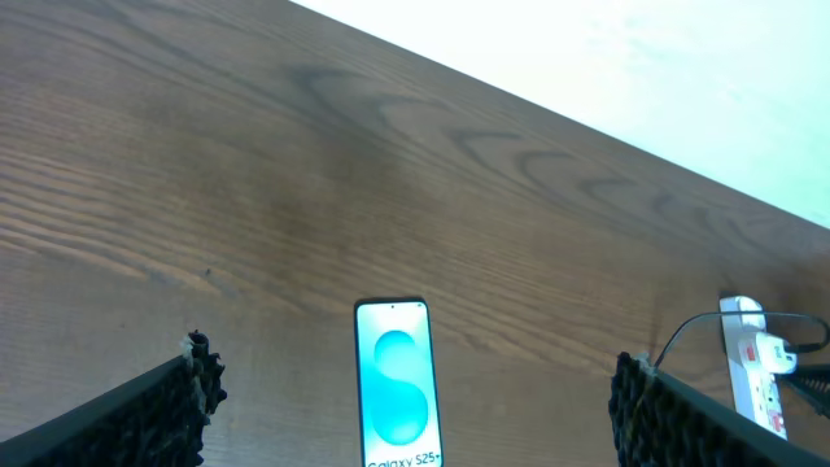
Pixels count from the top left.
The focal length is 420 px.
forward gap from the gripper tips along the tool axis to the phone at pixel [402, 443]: 19 cm.
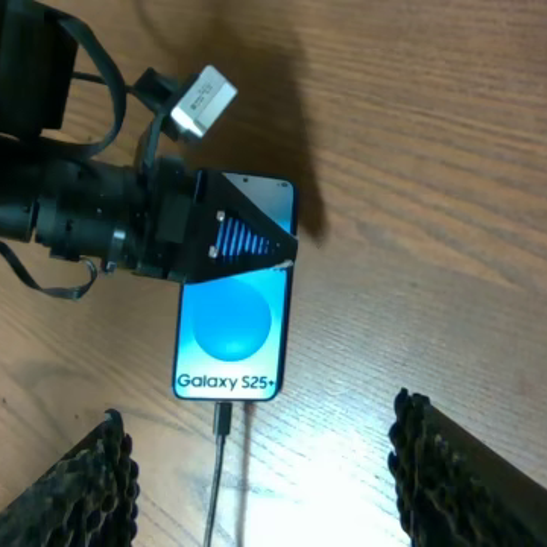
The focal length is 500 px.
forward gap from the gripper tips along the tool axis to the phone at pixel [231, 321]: 21 cm.
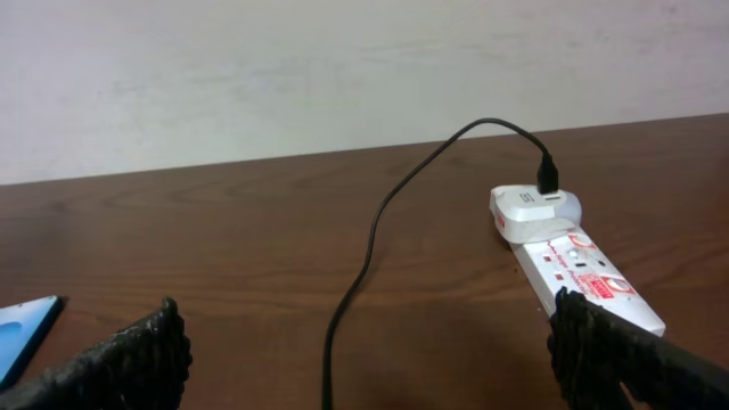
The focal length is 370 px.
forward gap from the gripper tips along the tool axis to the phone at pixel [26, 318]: 20 cm.
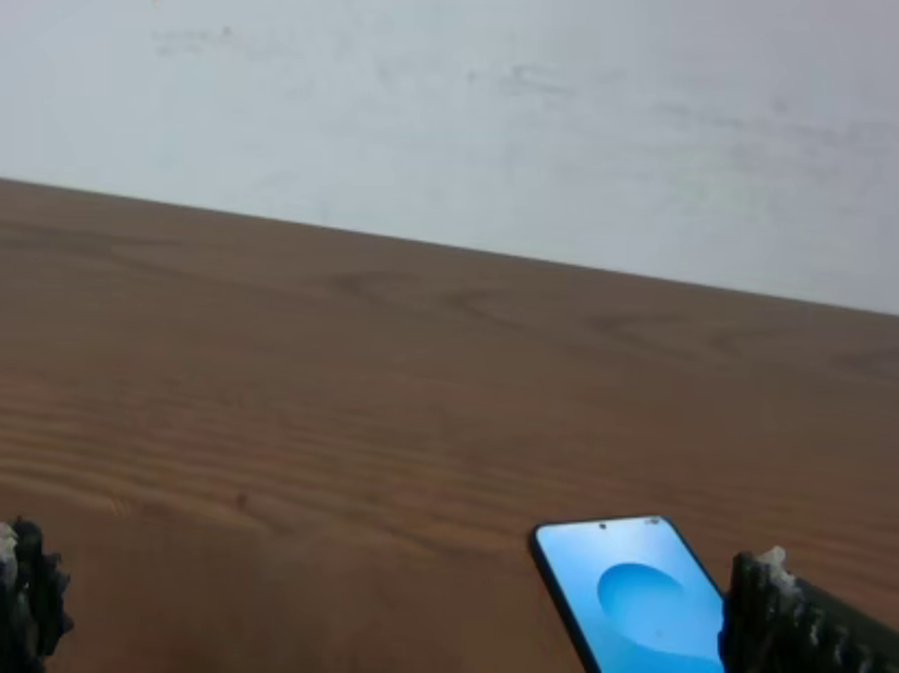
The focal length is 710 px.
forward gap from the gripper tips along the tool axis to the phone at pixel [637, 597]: 16 cm.
